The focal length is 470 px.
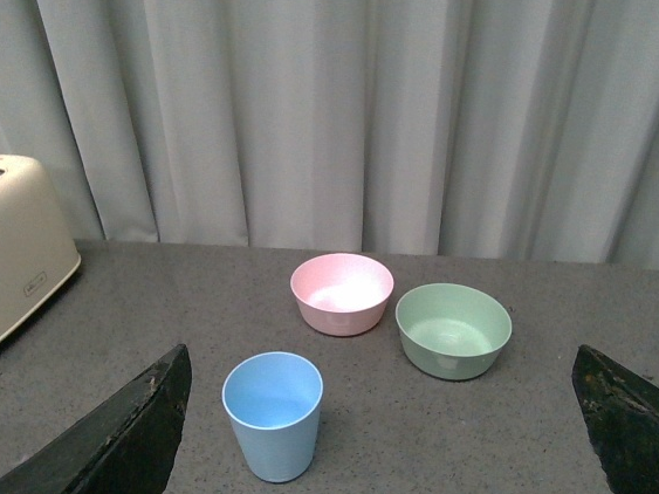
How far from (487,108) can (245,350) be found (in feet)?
1.419

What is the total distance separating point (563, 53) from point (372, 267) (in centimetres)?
35.4

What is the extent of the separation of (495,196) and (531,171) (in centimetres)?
5.8

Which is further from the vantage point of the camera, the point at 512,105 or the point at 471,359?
the point at 512,105

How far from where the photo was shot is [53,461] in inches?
2.60

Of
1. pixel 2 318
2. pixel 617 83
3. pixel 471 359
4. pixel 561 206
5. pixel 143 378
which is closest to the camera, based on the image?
pixel 143 378

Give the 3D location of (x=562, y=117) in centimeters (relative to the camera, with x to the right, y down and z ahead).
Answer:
(31.5, -17.5, 62.5)

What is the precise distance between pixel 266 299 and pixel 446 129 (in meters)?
0.317

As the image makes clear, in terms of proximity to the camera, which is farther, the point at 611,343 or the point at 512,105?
the point at 512,105

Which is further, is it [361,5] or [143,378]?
[361,5]

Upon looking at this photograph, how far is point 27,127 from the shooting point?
0.624m

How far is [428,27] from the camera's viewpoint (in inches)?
21.11

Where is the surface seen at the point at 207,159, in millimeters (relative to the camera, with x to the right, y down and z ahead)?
(-164, -117, 631)

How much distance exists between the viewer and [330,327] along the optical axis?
0.518 m

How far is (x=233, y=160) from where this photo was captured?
644 millimetres

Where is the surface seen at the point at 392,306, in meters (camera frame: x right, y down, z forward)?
(0.079, 0.074, 0.579)

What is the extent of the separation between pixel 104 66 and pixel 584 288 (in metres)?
0.678

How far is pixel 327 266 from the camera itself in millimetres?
601

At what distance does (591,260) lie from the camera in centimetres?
68.1

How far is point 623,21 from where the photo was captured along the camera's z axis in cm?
54.3

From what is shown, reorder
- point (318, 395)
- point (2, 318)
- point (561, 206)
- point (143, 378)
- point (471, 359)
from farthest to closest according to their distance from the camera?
point (561, 206), point (2, 318), point (471, 359), point (318, 395), point (143, 378)

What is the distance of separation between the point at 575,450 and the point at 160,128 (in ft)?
1.978

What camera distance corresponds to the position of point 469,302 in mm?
527
